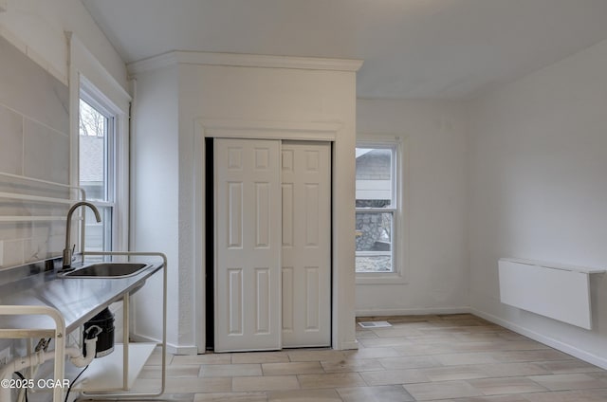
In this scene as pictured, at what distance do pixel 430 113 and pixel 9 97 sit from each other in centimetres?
414

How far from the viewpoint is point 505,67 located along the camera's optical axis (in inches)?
147

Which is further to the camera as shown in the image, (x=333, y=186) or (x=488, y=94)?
(x=488, y=94)

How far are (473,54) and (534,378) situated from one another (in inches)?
103

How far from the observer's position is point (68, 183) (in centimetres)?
245

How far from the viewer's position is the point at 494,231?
173 inches

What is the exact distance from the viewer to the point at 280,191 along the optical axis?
3.48m

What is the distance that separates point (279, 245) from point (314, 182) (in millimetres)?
636

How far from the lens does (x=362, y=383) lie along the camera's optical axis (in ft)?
9.35

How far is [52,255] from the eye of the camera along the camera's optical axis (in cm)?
223

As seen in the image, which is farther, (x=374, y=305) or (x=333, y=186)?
(x=374, y=305)

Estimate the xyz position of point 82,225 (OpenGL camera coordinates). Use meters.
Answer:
(-1.44, -0.16, -2.62)

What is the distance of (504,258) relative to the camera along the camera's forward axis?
4168 millimetres

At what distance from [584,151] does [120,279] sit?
360 centimetres

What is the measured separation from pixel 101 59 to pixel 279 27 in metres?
1.35

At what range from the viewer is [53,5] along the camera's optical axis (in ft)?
7.49

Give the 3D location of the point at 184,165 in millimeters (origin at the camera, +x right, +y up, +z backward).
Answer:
(-1004, 300, -3387)

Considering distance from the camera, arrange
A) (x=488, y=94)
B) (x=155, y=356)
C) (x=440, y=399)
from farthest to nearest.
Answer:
(x=488, y=94), (x=155, y=356), (x=440, y=399)

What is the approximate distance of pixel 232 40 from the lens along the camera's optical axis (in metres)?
3.13

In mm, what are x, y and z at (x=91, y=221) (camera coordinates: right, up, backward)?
(-1646, -158, -3117)

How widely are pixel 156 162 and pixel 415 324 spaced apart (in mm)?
3107

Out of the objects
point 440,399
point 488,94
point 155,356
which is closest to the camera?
point 440,399

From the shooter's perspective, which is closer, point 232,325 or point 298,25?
point 298,25
